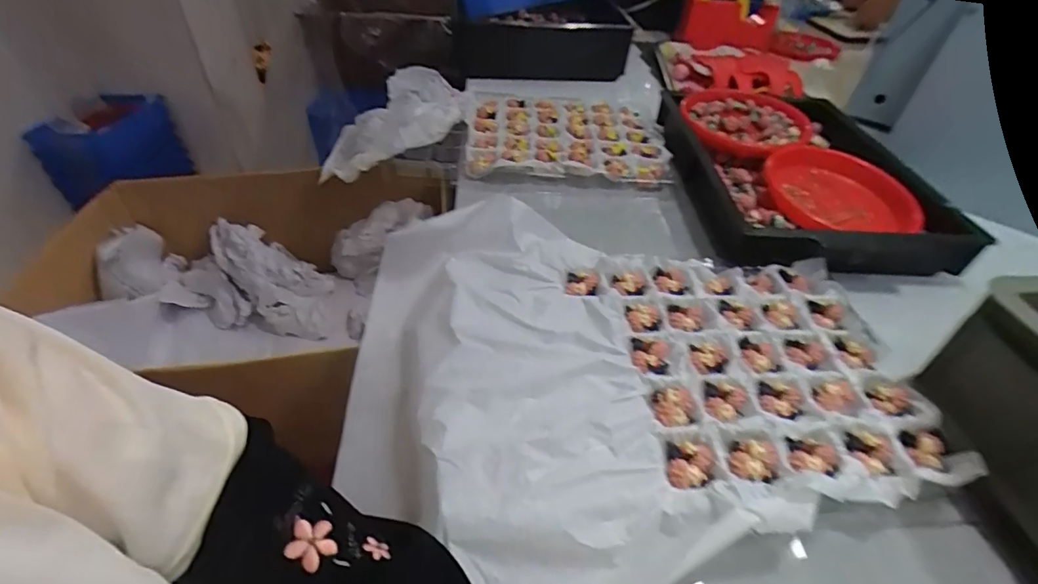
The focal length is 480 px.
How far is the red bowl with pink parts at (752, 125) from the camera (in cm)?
72.7
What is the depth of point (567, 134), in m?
0.714
